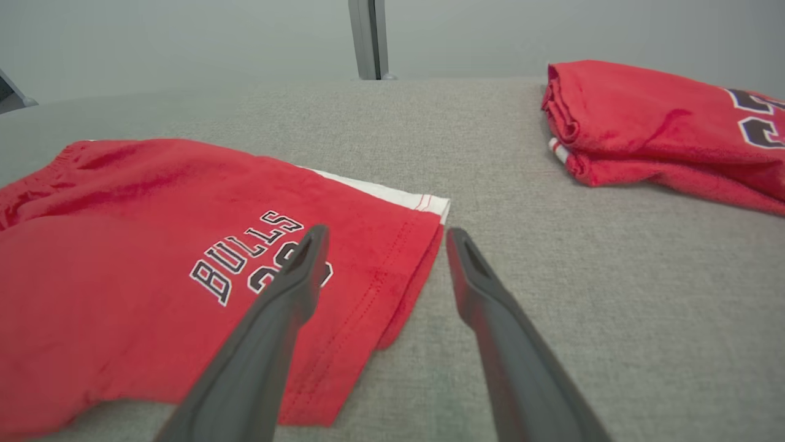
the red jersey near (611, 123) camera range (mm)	197
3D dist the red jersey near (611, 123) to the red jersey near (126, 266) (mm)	301
